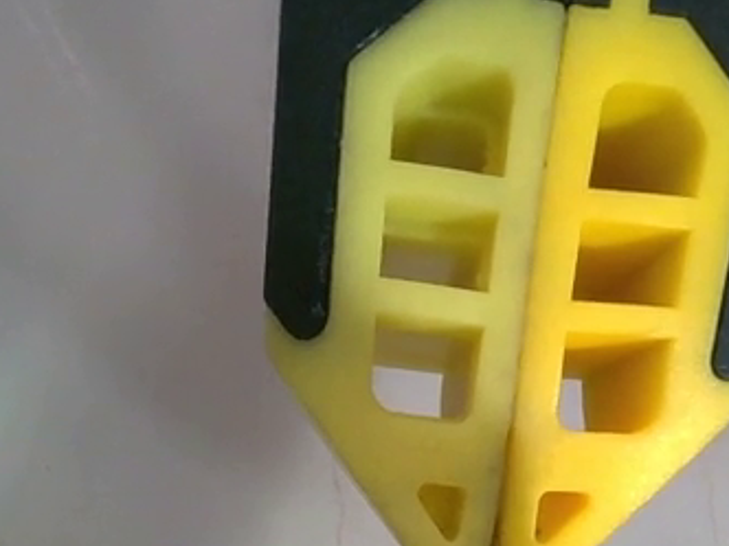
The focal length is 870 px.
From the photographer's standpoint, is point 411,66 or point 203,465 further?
point 203,465

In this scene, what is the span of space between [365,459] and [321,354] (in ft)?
0.037

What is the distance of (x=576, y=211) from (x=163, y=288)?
34.0cm

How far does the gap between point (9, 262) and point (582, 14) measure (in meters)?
0.402

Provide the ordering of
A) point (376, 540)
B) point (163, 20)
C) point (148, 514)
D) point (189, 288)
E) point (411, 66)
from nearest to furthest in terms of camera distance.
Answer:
point (411, 66) < point (376, 540) < point (148, 514) < point (189, 288) < point (163, 20)

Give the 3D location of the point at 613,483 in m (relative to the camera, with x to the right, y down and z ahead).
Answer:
(0.025, 0.021, 0.083)

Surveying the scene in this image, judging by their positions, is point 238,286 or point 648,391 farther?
point 238,286

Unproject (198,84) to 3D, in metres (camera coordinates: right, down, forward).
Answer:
(-0.089, -0.103, 0.501)

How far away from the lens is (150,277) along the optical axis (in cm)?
40.7

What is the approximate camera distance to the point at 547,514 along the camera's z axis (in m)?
0.086

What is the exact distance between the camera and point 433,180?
8.0 centimetres

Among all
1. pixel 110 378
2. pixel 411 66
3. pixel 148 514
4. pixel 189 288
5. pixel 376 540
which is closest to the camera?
pixel 411 66

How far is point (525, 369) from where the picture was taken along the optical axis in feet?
0.267

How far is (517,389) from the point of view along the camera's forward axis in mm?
82

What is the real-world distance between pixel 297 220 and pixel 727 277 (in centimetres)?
4.1

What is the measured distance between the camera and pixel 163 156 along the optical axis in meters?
0.464

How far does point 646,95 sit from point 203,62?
46.0cm

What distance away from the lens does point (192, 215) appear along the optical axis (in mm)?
429

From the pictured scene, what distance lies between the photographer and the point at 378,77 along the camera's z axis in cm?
7.9

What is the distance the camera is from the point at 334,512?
309mm

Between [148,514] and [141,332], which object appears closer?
[148,514]

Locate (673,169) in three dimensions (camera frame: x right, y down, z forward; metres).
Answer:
(0.031, -0.010, 0.084)
